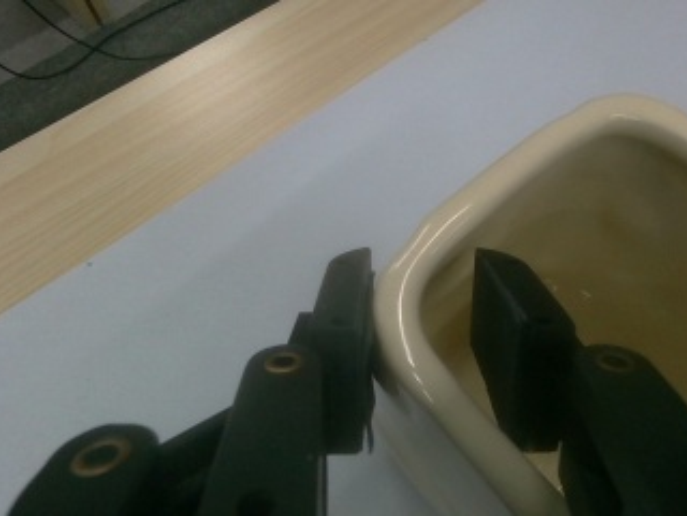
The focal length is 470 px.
**What's the distance to the cup at (x=610, y=280) from the camera position? Use inches. Tell me briefly.**
4.7 inches.

**What's the distance to point (x=104, y=194) from the camera position? Use inches. Tell me briefly.**
9.6 inches.

**What's the distance to point (x=284, y=491) from the camera position? Use inches. Tell me briefly.**
1.9 inches.

**What's the distance to point (x=95, y=82) from the camera position? Use inches. Tell me briefly.**
47.0 inches.

**What's the distance to point (x=213, y=209) from the camera position? Use inches. Tell me briefly.**
8.3 inches.

**What's the distance to point (x=634, y=254) from the camera position? Use inches. Tell me briefly.**
4.1 inches.

